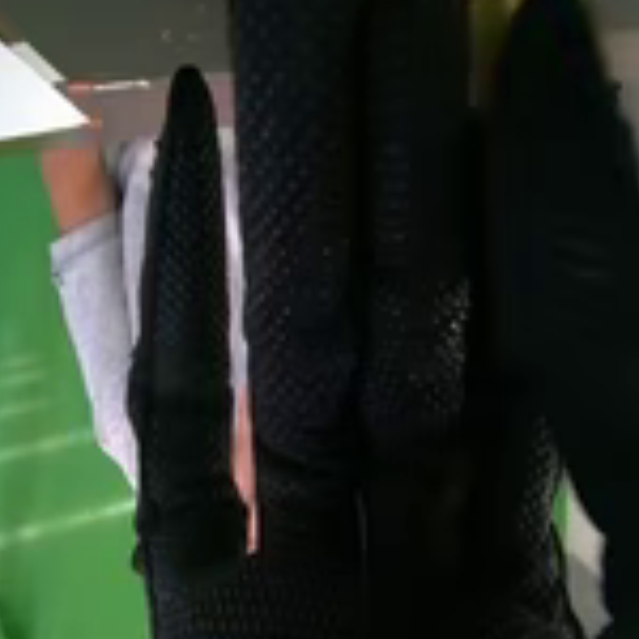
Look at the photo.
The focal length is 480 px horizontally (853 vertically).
Q: What distance is the spot at column 61, row 415 from the camera at? Round it. Don't use digits.
A: ninety-seven centimetres
Q: What distance separates the spot at column 40, row 615 from the camera? Round it. Don't use digits.
A: ninety-eight centimetres
Q: camera to the spot at column 36, row 261 distance pls
Round it. Don't use digits.
A: ninety-five centimetres
Q: distance between the spot at column 40, row 504 and the spot at column 40, row 615? Round it. Don't use digits.
A: thirteen centimetres
Q: distance camera the spot at column 70, row 483
Round it. Don't use digits.
A: ninety-eight centimetres
Q: How far do you reckon the spot at column 19, row 411 is from the spot at column 10, row 385? Round it. Don't use digits.
A: three centimetres
Q: How far do you reckon the spot at column 36, row 261 is from the spot at column 70, row 483? Round it. Don't use digits.
A: twenty-five centimetres
